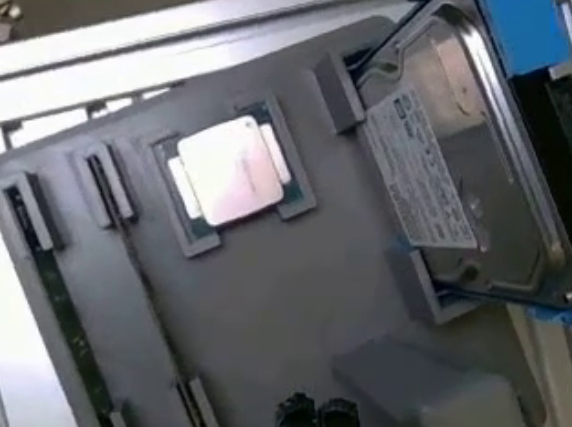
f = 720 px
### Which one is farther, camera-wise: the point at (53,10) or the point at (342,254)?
point at (53,10)

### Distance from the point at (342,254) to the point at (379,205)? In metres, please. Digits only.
0.029

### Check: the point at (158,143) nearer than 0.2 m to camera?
No

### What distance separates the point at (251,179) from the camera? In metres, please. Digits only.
0.319

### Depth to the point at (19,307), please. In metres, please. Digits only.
0.322

